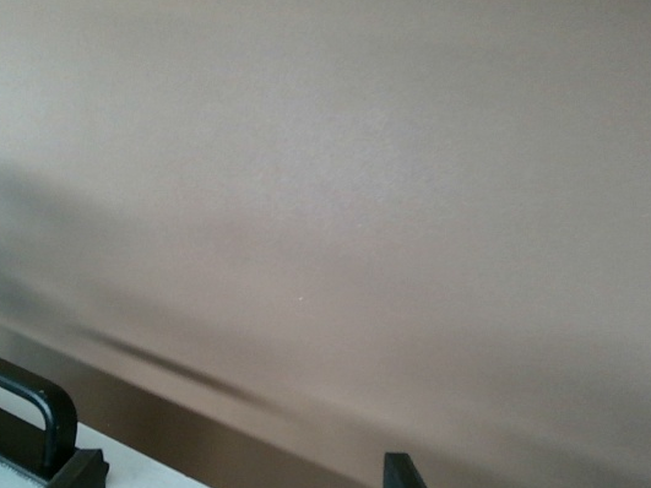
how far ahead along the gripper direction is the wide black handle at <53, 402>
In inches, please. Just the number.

1.4

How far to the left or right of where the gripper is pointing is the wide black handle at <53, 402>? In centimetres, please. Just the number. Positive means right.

-8.3

